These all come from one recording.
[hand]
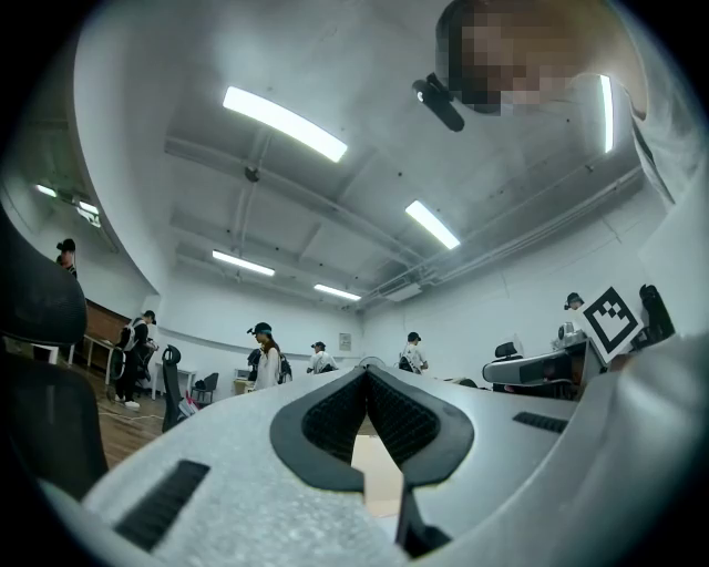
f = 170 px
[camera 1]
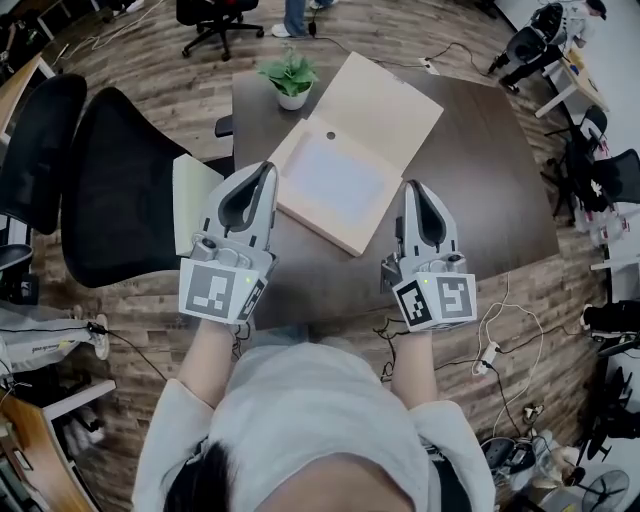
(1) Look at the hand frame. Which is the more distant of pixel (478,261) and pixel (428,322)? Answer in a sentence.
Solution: It's pixel (428,322).
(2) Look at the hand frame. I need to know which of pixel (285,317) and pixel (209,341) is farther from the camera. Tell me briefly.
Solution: Pixel (285,317), I'd say.
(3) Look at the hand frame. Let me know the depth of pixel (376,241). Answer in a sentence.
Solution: It's roughly 3.19 m from the lens.
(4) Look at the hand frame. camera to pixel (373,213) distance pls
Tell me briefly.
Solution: Around 2.88 m.
